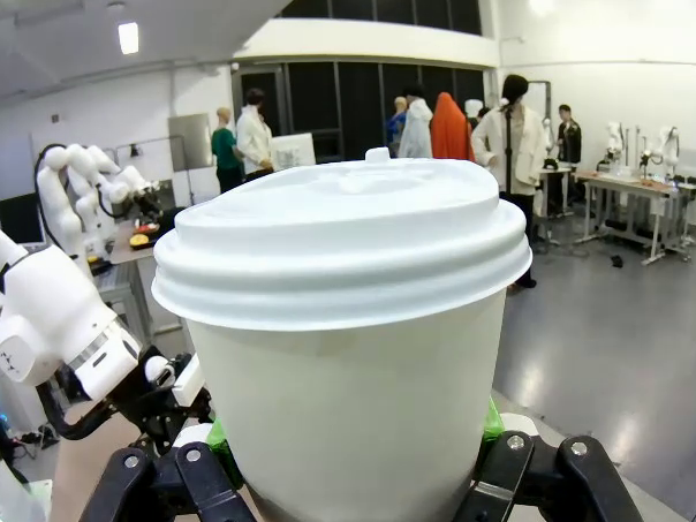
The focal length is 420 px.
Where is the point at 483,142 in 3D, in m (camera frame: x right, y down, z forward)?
(1.023, -0.902, 2.990)

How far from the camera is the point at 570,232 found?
15.545 ft

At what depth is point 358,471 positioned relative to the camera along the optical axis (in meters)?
0.076

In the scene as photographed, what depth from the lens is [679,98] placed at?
3.748m

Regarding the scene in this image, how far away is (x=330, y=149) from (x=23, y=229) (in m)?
4.844

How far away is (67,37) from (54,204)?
2311mm

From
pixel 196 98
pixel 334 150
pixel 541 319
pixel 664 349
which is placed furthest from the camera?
pixel 334 150

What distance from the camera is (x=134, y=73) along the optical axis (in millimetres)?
4949

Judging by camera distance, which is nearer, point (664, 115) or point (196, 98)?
point (664, 115)

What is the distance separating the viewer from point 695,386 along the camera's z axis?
1790 mm

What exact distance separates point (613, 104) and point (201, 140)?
5.897m

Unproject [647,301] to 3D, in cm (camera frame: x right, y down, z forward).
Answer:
(251.0, 31.2, 288.7)

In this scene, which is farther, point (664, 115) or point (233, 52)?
point (233, 52)

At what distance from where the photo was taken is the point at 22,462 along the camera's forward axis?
180.8 cm

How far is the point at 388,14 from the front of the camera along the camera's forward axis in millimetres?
6042

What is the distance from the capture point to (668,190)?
349.7 cm

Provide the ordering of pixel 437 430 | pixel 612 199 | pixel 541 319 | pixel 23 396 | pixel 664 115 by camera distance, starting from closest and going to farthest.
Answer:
pixel 437 430
pixel 23 396
pixel 541 319
pixel 664 115
pixel 612 199

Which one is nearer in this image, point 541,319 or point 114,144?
point 541,319

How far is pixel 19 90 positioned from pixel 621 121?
797.7 cm

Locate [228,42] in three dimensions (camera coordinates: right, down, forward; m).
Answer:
(-1.454, -2.717, 4.571)

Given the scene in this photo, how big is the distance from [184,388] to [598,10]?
21.624ft

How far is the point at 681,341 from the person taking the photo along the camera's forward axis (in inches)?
88.66

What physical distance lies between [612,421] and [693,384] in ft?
2.383
